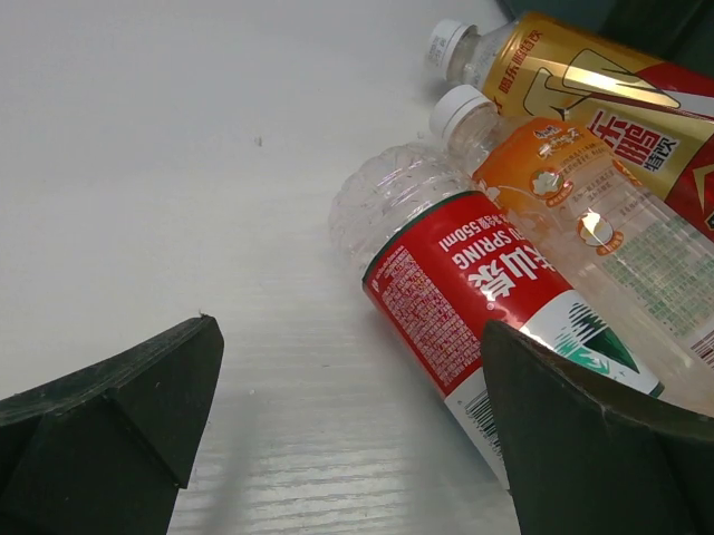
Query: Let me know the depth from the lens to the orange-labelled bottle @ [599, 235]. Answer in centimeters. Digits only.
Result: 18.0
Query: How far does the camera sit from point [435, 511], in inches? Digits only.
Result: 7.0
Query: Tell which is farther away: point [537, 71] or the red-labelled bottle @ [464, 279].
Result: point [537, 71]
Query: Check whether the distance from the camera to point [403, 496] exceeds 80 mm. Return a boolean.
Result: True
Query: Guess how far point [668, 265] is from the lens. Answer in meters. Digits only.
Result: 0.173
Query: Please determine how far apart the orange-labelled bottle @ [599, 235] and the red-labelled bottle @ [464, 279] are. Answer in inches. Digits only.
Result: 2.4
